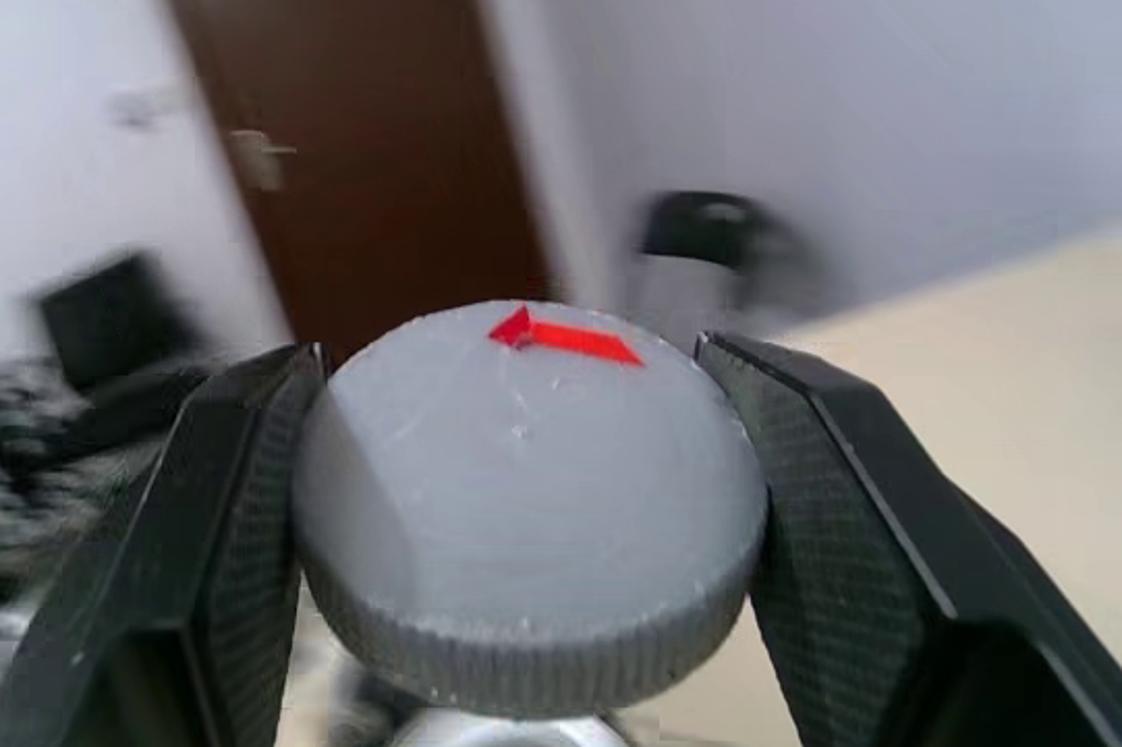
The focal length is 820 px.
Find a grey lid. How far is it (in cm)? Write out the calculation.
Position in the image: (527, 494)
Opposite edges: (295, 467), (755, 553)
Span in pixels = √((755 - 295)² + (553 - 467)²) = 468 px
True span ≈ 4.6 cm
Depth = focal length × true span / span in pixels = 820 × 4.6 / 468 = 8.1 cm
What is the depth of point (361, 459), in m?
0.083
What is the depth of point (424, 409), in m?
0.088
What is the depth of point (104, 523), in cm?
6.9
